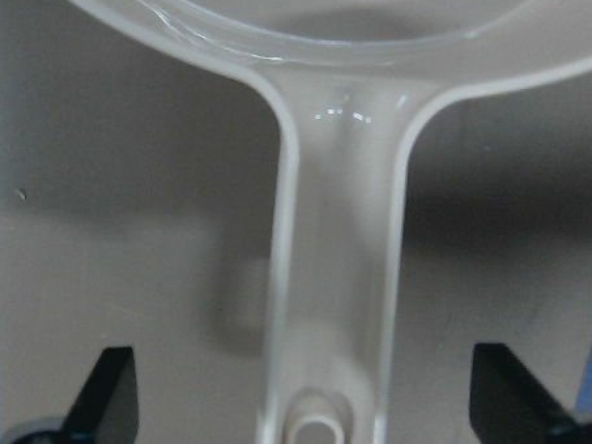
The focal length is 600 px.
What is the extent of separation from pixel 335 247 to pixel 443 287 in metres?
0.07

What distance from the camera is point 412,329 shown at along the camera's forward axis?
0.765 ft

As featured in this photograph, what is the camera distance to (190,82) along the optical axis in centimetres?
21.2

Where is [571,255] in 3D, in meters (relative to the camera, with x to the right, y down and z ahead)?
(0.102, 0.013, 0.232)

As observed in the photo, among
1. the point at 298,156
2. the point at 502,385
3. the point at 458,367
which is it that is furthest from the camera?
the point at 458,367

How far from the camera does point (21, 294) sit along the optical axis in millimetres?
220

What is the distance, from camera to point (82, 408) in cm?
10.9

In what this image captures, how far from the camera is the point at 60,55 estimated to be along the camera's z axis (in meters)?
0.21

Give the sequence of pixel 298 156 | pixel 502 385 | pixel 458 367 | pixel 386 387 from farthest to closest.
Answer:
pixel 458 367 > pixel 386 387 > pixel 298 156 > pixel 502 385

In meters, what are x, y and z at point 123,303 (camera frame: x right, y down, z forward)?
(-0.065, 0.031, 0.224)

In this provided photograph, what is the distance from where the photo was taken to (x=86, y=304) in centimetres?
22.3

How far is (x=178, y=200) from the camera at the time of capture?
0.717ft

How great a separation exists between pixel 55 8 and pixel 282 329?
5.27 inches

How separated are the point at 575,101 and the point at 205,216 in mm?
138

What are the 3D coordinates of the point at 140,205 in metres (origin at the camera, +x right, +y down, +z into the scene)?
(-0.057, -0.006, 0.218)

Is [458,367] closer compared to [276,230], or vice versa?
[276,230]

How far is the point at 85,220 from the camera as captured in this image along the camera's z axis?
0.22 metres

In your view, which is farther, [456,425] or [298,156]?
[456,425]

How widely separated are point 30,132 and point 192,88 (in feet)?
0.20

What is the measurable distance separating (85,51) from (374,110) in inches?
4.08

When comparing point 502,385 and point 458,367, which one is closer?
point 502,385

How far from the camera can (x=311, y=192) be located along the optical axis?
0.18 metres

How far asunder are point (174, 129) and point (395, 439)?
0.484 feet
